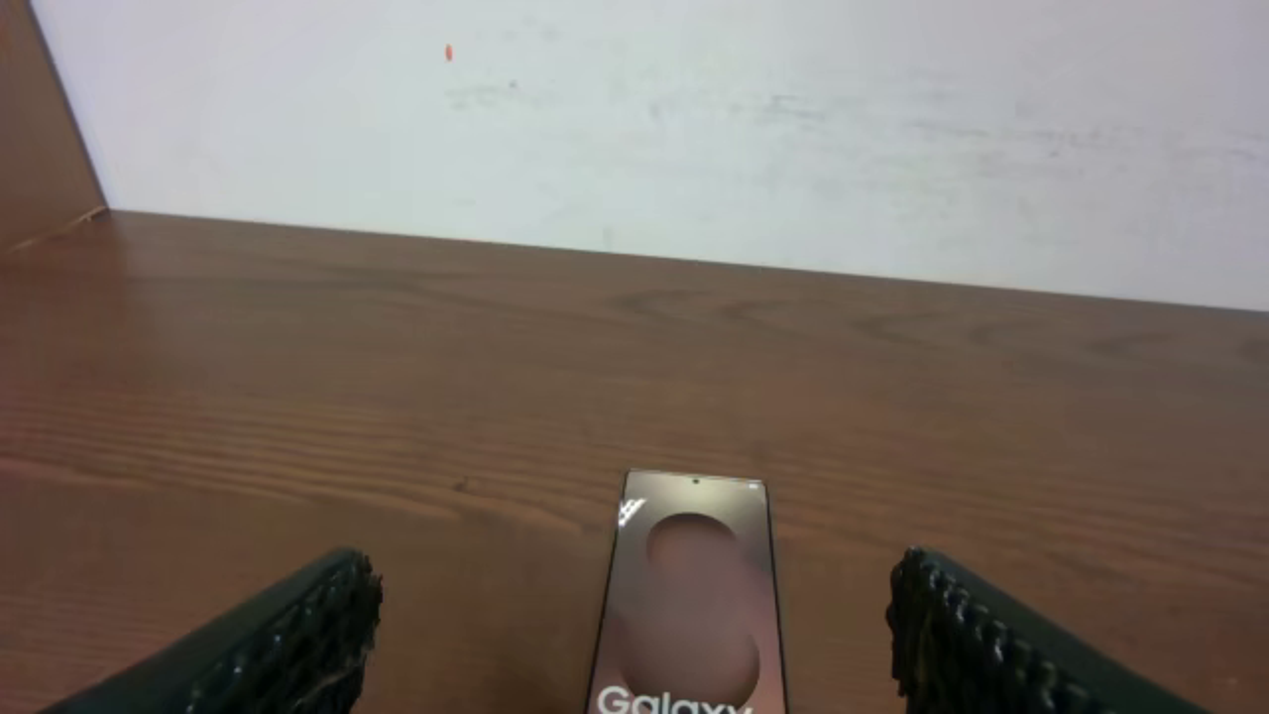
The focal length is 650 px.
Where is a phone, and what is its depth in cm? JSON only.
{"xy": [689, 657], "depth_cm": 25.5}
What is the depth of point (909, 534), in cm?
33.2
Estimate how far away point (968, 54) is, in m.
0.515
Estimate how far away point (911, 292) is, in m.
0.589
